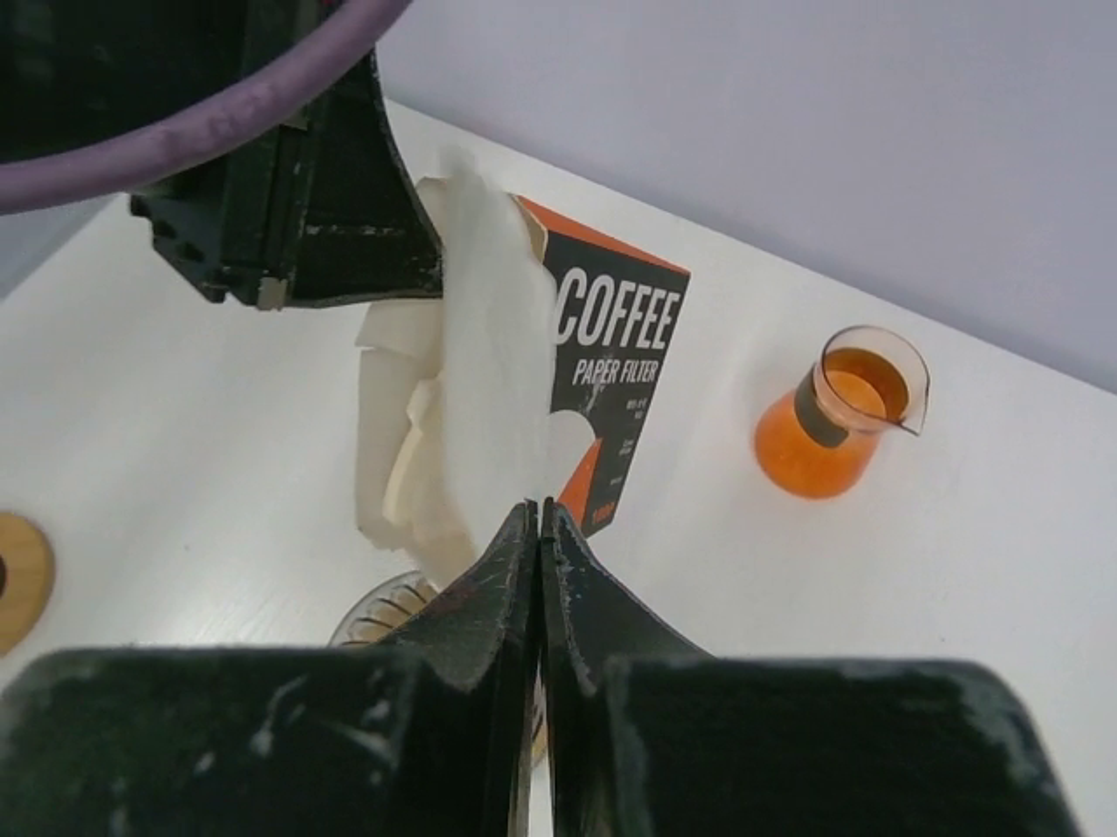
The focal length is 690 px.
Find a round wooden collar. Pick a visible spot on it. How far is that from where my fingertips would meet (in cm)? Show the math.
Where the fingertips would meet: pixel (541, 517), depth ≈ 14.9 cm
Round wooden collar: pixel (25, 550), depth ≈ 49.3 cm
Ahead = object depth - fingertip depth = 49.3 - 14.9 = 34.4 cm
Right of the fingertips ≈ -38.6 cm
Down from the fingertips ≈ 7.2 cm
Total distance = √(ahead² + right² + down²) = √(34.4² + (-38.6)² + 7.2²) = 52.2 cm
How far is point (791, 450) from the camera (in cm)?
51.6
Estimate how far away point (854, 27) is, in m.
0.468
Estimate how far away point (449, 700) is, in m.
0.038
